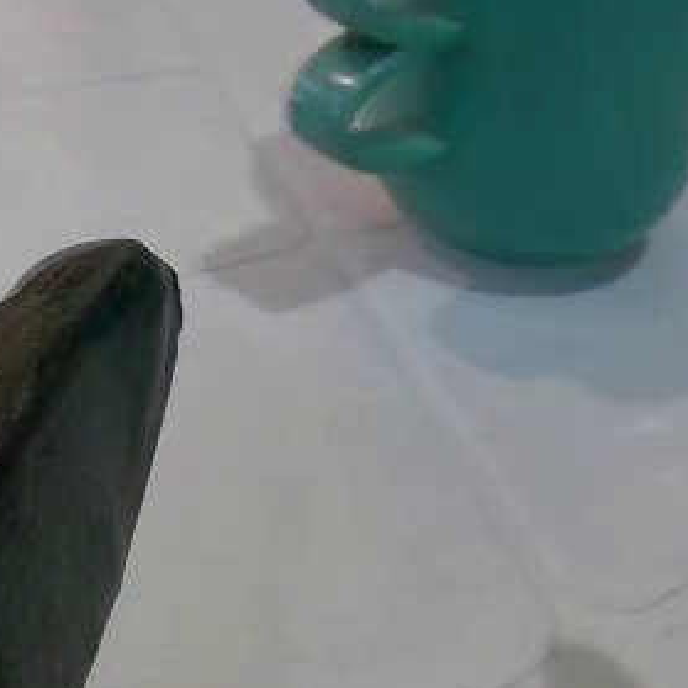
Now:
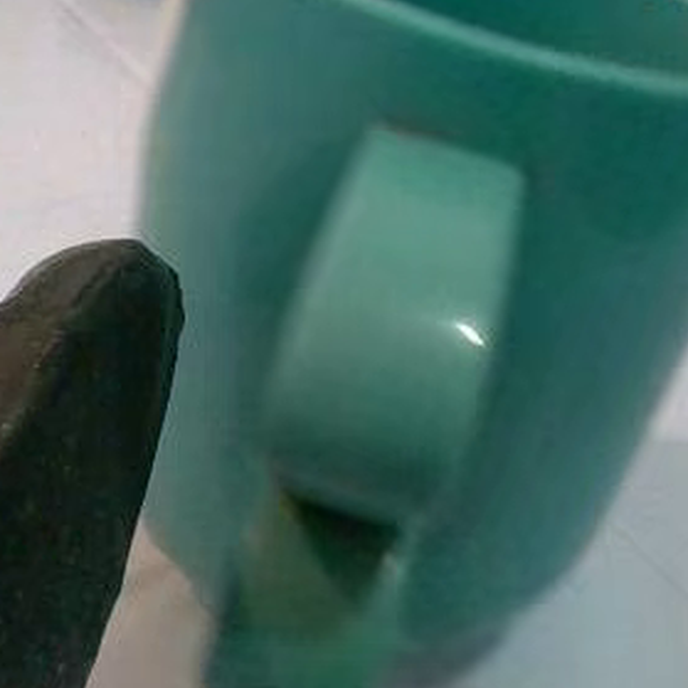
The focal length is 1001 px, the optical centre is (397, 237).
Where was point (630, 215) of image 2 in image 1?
out of view
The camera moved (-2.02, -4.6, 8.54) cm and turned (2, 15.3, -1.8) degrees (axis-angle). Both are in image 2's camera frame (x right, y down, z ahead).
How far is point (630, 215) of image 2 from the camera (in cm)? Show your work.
Match in image 1: out of view, so can't triangulate
Depth ~ 9.8 cm
